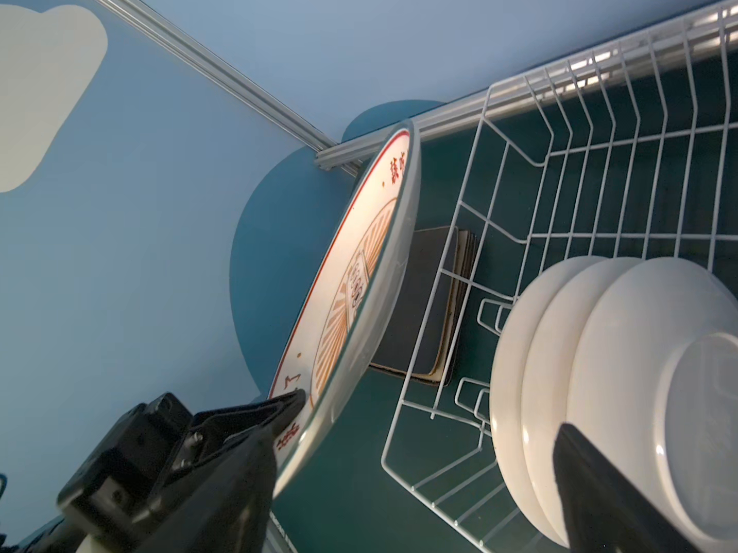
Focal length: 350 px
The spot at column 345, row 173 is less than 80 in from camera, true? yes
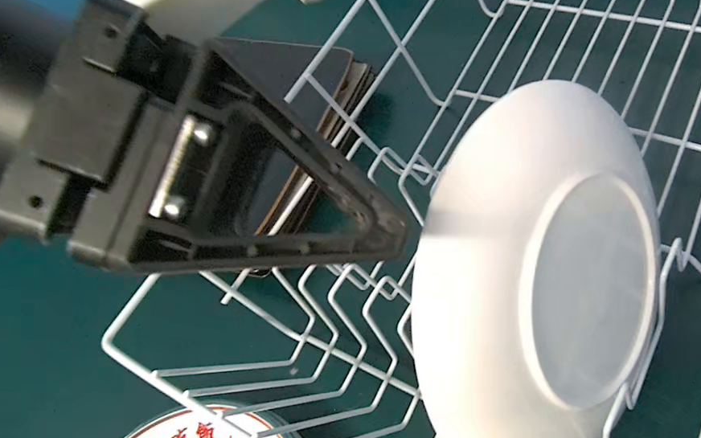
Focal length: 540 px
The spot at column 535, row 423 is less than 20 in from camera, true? yes
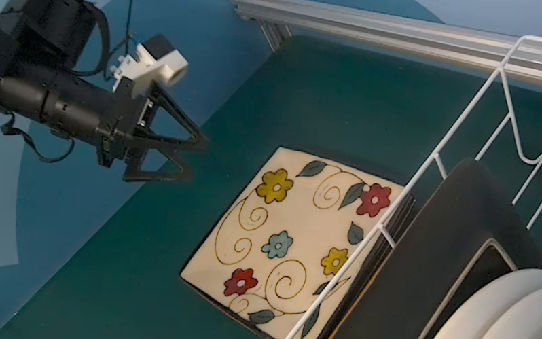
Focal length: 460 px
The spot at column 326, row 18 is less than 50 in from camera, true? yes
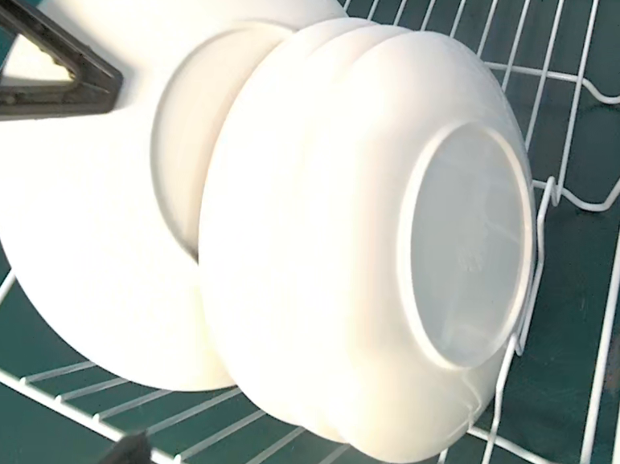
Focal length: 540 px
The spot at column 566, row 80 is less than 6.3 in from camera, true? no
